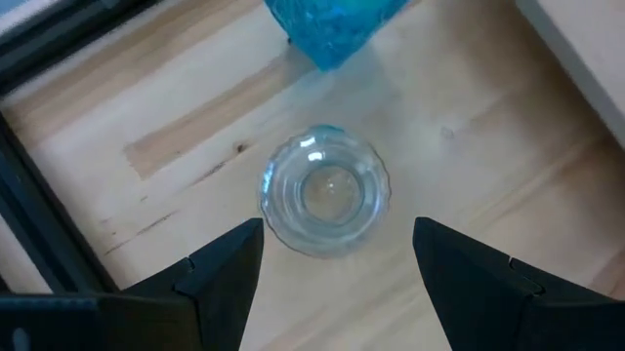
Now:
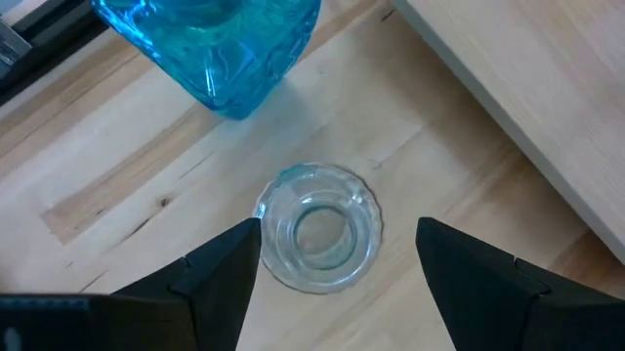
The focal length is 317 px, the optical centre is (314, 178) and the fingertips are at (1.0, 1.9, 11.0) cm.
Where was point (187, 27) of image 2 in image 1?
out of view
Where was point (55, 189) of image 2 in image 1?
[139, 125]
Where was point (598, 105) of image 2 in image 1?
out of view
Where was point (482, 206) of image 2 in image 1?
[550, 188]
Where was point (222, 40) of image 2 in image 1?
out of view
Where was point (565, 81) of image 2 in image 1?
out of view
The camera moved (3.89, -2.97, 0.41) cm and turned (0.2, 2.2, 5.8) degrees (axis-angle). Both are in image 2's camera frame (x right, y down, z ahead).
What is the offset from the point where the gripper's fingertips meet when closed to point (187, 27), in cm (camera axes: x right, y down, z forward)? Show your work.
In image 1: out of view, so can't triangulate
Depth by eye ≈ 12.2 cm
Right of the camera = (x - centre x) * depth / focal length = (187 - 314) * 12.2 / 317 = -4.9 cm
Down from the camera = (y - centre y) * depth / focal length = (27 - 178) * 12.2 / 317 = -5.8 cm
From the fingertips = (right, down, depth) - fingertips = (-4.9, -5.8, 12.2) - (1.0, 1.9, 11.0) = (-5.9, -7.7, 1.2) cm
Between the fingers? no
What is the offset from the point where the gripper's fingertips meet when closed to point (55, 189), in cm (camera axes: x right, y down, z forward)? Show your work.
In image 1: (139, 125)
Lens distortion: small
Corrected for the turn = (139, 125) rotated by (-0.2, -2.2, -5.8) degrees = (118, 144)
Parallax in x = 118 - 55 = 63 px
Pixels from centre = 118 - 314 = -196 px
Depth = (focal length * move right - pixels from centre * move ahead) / parallax = (317 * 3.89 - (-196) * 0.41) / 63 = (1233.13 - (-80.36)) / 63 = 1313.49 / 63 = 20.8 cm
Right of the camera ≈ -17.2 cm
Down from the camera ≈ 0.8 cm
From the fingertips = (right, down, depth) - fingertips = (-17.2, 0.8, 20.8) - (1.0, 1.9, 11.0) = (-18.2, -1.1, 9.8) cm
Between the fingers? no
